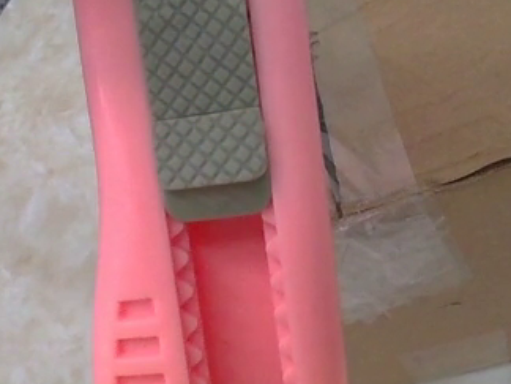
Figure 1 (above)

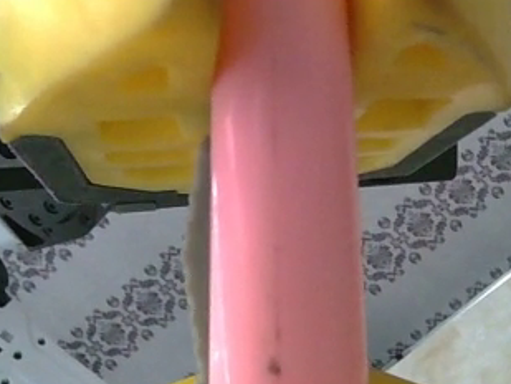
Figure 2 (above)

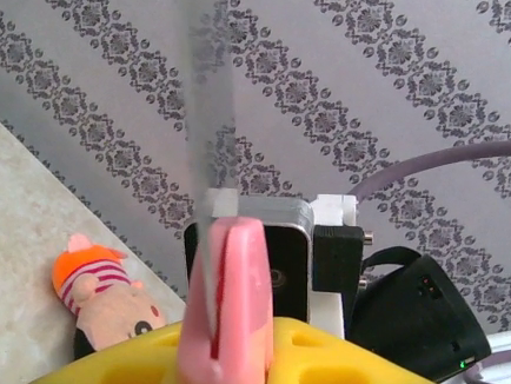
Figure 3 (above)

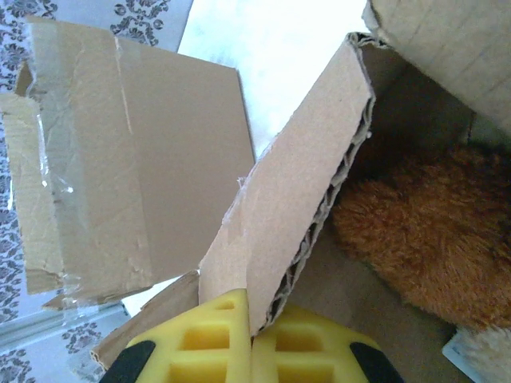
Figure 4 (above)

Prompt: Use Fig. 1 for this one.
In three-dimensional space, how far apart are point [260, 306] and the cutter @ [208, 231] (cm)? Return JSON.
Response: {"estimate_cm": 1.2}

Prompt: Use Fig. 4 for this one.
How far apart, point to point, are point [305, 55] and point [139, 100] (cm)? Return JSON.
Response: {"estimate_cm": 18.5}

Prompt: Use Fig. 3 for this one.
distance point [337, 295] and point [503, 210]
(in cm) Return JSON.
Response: {"estimate_cm": 59.6}

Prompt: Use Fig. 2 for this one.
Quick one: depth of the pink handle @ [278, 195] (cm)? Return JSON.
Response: {"estimate_cm": 5.2}

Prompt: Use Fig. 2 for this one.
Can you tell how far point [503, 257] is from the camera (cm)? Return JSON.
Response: {"estimate_cm": 74.5}

